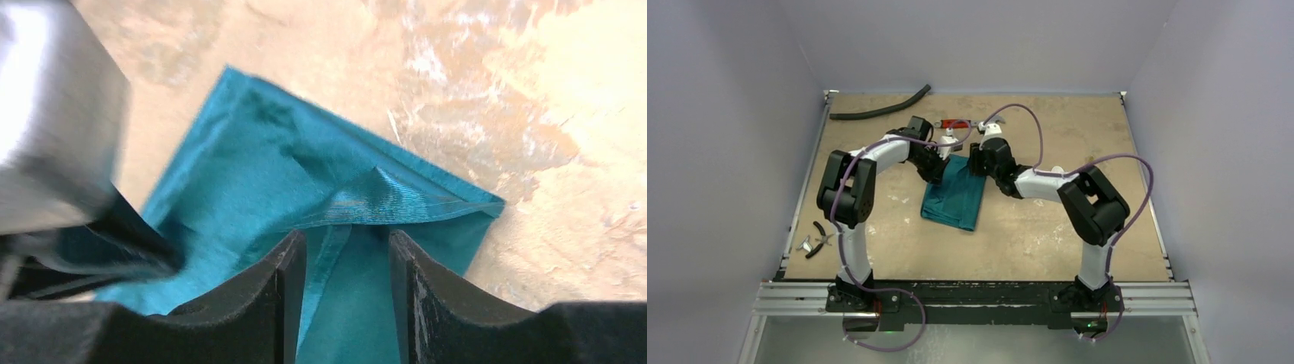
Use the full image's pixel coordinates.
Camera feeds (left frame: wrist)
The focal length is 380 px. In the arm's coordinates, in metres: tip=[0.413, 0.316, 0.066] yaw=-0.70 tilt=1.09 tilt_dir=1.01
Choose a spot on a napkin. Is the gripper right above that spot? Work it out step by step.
Napkin: pixel (262, 176)
Where the gripper would land: (371, 244)
Error right in the image ≈ -0.063 m
Error up in the image ≈ 0.041 m
Image right, in the arm's axes = (cos(yaw), sin(yaw)) = (cos(-0.70), sin(-0.70)) = (0.765, -0.644)
Image up, in the arm's axes = (-sin(yaw), cos(yaw)) = (0.644, 0.765)
Move = error right * image right + error up * image up = -0.063 * (0.765, -0.644) + 0.041 * (0.644, 0.765) = (-0.022, 0.072) m
Goal = tip + move = (0.413, 0.316) + (-0.022, 0.072) = (0.391, 0.388) m
Distance to move = sqrt((-0.022)^2 + 0.072^2) = 0.075 m
Lined up (within 0.02 m)? 0.075 >= 0.02, so no
